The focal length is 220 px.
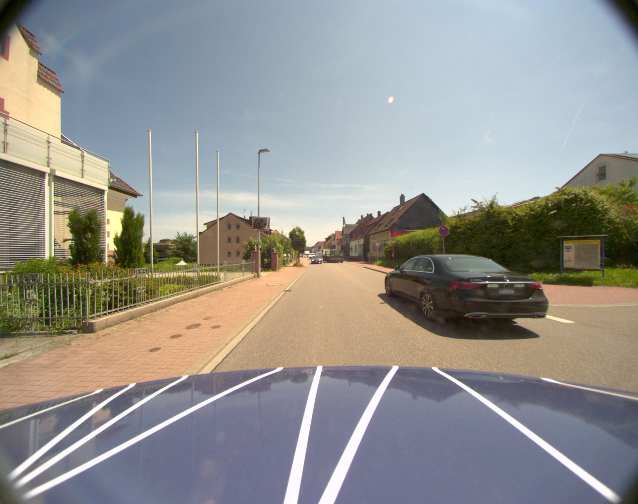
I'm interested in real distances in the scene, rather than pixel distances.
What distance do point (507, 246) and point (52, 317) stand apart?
1633 centimetres

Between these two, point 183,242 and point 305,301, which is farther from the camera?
point 183,242

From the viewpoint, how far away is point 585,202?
32.4 feet

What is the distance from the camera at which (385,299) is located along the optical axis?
7.95 metres

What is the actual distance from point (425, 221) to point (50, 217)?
32908 millimetres

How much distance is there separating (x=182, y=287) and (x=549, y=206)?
16440 millimetres

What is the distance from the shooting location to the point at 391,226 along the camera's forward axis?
98.6 ft

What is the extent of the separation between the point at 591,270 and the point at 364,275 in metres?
10.9

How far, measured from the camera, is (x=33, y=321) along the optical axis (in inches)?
174

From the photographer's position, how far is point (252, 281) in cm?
1331

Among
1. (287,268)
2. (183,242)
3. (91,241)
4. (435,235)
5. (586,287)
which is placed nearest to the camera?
(91,241)

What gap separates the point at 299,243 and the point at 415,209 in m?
16.3

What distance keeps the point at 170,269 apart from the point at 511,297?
25.2 m

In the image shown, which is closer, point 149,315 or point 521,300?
point 521,300

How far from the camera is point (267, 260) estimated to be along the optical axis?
67.5 ft

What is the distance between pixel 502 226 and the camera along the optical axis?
36.9ft

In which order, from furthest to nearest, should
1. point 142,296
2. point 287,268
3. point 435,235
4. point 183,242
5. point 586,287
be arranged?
point 183,242 > point 287,268 > point 435,235 > point 586,287 > point 142,296

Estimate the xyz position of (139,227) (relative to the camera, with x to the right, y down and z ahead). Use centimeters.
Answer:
(-604, -91, 747)

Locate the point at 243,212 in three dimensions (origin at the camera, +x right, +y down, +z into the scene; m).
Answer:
(-17.60, -9.59, 51.24)

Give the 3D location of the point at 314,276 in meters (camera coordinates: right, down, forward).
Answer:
(-0.42, 1.65, 16.48)

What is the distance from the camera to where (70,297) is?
198 inches

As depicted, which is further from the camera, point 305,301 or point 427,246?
point 427,246

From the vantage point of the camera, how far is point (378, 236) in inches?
1388
